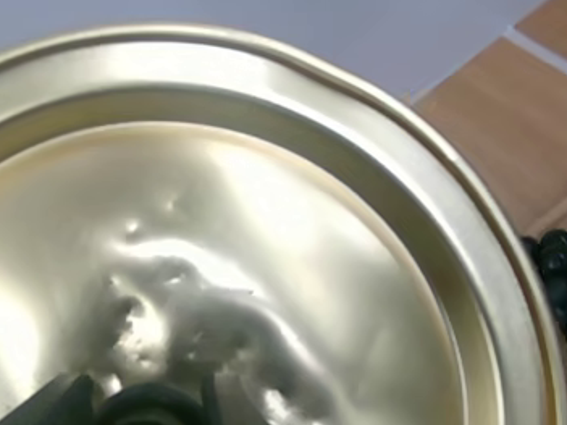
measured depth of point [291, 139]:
5.7 inches
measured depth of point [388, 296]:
5.8 inches
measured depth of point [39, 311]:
5.4 inches
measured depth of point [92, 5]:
11.5 inches
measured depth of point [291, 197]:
5.8 inches
